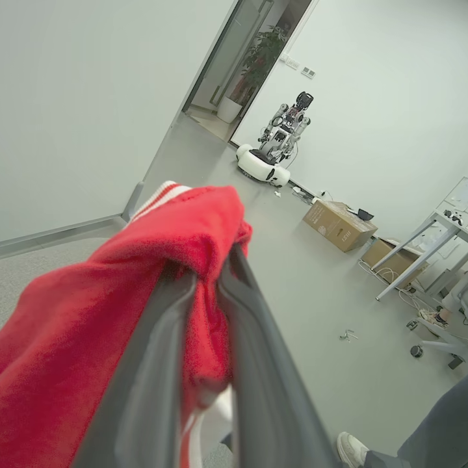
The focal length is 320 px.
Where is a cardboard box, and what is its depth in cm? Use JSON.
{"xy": [348, 231], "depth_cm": 282.8}
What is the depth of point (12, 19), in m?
0.543
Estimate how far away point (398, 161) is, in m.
3.214
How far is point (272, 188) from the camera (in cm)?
353.1
